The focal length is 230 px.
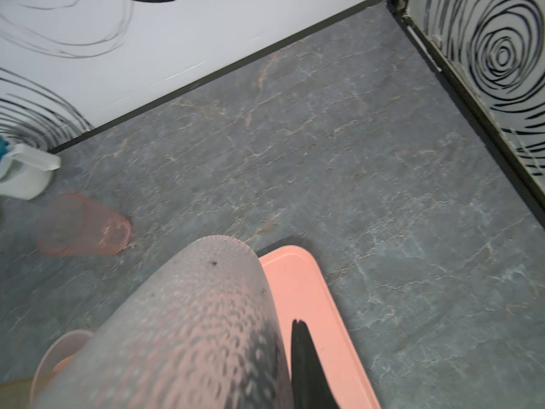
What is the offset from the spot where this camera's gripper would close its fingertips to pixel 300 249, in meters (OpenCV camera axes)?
(0.032, 0.001, 0.181)

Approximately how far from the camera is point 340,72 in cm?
35.0

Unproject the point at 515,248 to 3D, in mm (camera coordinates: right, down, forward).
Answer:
(258, 43, 234)

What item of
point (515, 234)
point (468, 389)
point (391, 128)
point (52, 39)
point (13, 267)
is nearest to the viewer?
point (468, 389)

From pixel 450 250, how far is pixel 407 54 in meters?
0.27

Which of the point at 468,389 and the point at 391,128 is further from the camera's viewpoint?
the point at 391,128

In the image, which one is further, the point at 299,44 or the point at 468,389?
the point at 299,44

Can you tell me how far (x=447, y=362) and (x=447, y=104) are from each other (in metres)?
0.29

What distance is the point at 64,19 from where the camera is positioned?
0.33 metres

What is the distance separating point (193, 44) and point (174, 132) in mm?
145

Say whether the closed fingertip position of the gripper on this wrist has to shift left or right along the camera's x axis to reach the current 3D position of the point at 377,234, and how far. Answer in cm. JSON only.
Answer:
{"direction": "right", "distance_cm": 12.4}

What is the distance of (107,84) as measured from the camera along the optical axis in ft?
1.36

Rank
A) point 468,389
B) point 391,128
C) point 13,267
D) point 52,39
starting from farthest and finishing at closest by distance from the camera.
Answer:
point 13,267 > point 52,39 > point 391,128 > point 468,389

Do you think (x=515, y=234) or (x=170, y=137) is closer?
(x=515, y=234)

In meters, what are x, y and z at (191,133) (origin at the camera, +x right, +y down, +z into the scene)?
(-0.134, -0.110, 0.385)

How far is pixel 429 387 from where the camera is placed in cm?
22.0

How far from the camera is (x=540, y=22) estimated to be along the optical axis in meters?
0.23

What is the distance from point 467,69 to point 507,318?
0.32 meters

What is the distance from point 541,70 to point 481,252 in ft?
0.66

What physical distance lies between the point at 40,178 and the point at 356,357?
557 millimetres

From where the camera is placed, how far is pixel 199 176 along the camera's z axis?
35.8cm

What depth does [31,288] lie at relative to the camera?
37.5cm

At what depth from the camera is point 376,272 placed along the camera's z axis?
26.0 centimetres

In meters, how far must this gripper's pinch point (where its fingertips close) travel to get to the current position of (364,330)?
0.20

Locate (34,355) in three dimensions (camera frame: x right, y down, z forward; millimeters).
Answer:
(-338, 201, 339)

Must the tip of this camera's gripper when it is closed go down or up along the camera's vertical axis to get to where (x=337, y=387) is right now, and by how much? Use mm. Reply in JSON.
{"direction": "down", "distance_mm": 128}

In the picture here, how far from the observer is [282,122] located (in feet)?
1.15
